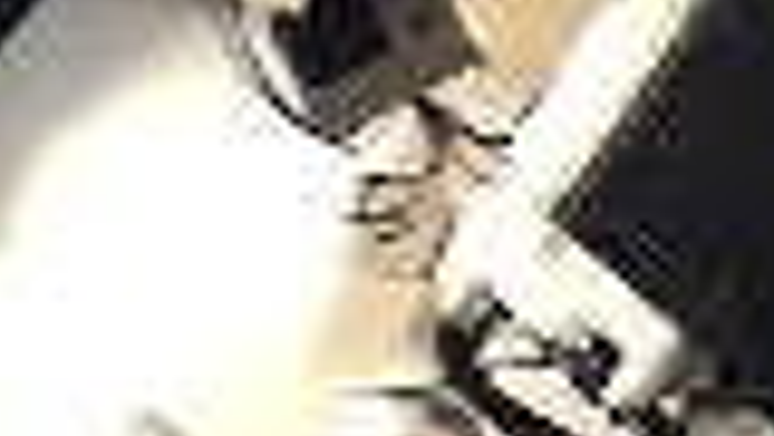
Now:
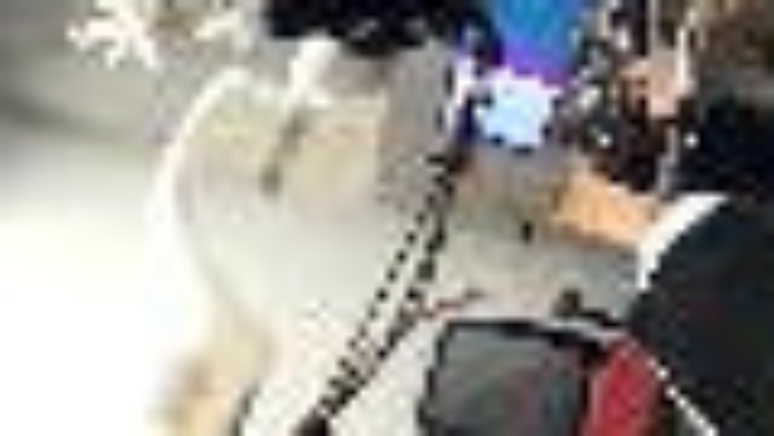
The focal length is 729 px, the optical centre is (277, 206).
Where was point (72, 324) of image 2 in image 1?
[228, 194]
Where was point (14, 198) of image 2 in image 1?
[173, 65]
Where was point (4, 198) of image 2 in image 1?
[163, 65]
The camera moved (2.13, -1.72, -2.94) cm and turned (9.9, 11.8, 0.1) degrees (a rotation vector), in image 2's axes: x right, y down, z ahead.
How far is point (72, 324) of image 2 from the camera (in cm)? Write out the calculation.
In image 1: (228, 194)
Lens distortion: small
Without the rotation = (228, 194) rotated by (-9.9, -11.8, -0.1) degrees = (71, 323)
Disparity in x = 71 - 72 = -1 px, too small to triangulate
Depth ≈ 239.2 cm
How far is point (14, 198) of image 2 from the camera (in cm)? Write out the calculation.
In image 1: (173, 65)
Lens distortion: too large to triangulate
Depth ≈ 275.0 cm
